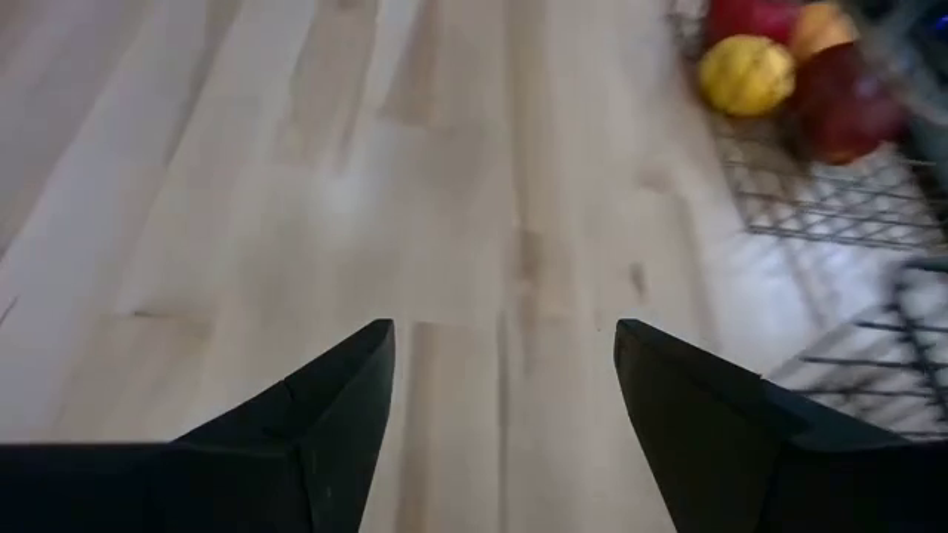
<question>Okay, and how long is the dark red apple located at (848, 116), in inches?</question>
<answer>3.2</answer>
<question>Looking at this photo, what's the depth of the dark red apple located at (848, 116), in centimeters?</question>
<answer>33.4</answer>
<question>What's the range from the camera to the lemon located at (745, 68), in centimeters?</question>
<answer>34.9</answer>
